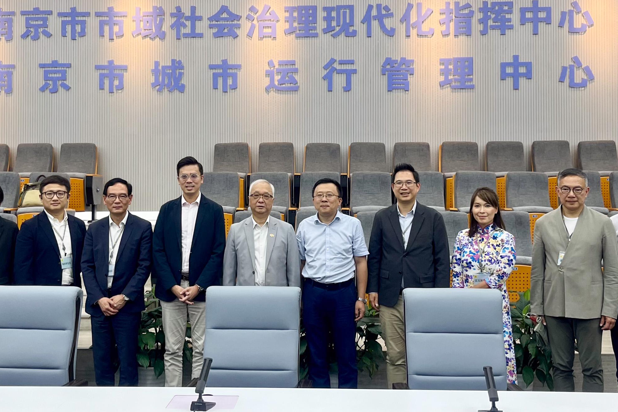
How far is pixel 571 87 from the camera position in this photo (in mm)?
7434

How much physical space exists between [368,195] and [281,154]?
147cm

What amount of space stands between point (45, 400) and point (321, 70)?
6.19m

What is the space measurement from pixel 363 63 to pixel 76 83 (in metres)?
3.73

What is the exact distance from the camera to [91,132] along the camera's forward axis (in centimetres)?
767

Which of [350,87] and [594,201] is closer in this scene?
[594,201]

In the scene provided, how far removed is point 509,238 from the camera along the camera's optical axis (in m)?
3.13

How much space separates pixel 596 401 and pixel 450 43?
621 cm

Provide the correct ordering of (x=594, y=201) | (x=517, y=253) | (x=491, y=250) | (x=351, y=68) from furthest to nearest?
1. (x=351, y=68)
2. (x=594, y=201)
3. (x=517, y=253)
4. (x=491, y=250)

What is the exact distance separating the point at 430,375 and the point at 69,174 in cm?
561

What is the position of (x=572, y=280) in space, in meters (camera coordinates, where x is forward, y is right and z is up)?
(3.11, 1.36, -0.38)

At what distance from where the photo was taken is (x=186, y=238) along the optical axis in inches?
135

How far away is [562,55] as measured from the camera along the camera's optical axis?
742cm

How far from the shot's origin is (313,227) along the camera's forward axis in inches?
131

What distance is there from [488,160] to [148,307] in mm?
4989

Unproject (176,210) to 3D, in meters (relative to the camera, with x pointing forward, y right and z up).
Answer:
(3.42, -0.76, -0.02)

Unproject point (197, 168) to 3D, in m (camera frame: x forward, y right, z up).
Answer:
(3.46, -0.65, 0.22)

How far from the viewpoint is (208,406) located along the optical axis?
74.2 inches

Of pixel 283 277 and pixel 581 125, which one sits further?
pixel 581 125

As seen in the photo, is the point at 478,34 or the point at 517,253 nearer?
the point at 517,253

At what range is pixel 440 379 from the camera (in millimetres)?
2494

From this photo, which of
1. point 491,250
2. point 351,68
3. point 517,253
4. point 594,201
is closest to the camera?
point 491,250

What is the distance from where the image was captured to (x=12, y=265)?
10.8ft
